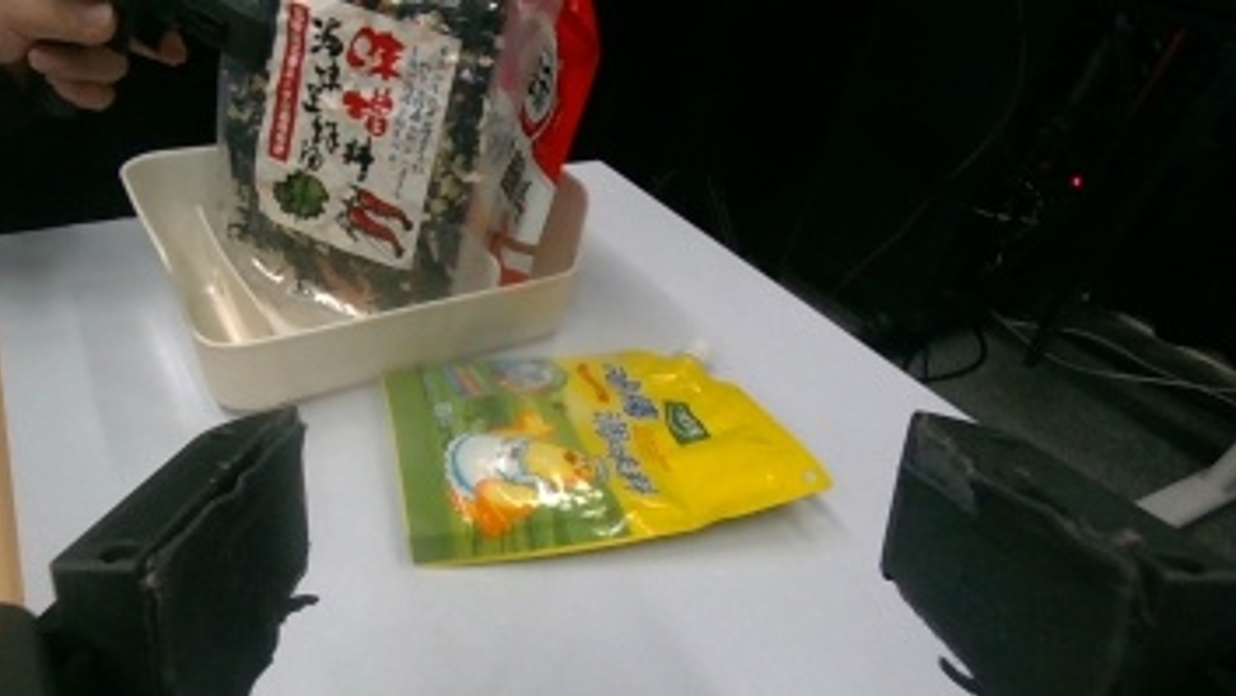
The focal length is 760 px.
Q1. Determine the length of the yellow pouch. A rough figure will do.
A1. around 198 millimeters

Q2. What's the camera depth reading for the yellow pouch? A rough figure will do.
A2. around 381 millimeters

